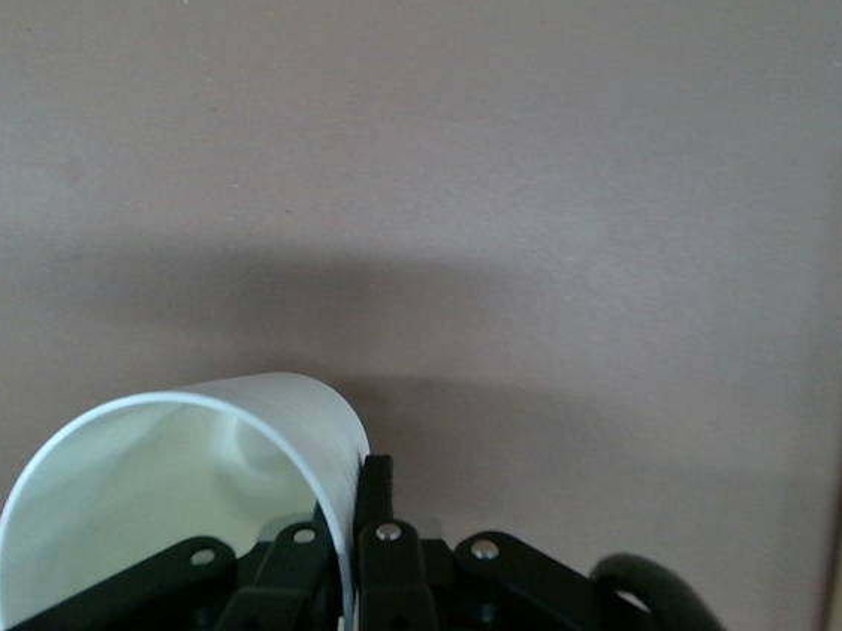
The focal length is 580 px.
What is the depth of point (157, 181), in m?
0.22
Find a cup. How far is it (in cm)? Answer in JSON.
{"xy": [225, 458], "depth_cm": 19.9}
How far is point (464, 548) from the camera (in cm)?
11.0
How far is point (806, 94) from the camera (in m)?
0.20
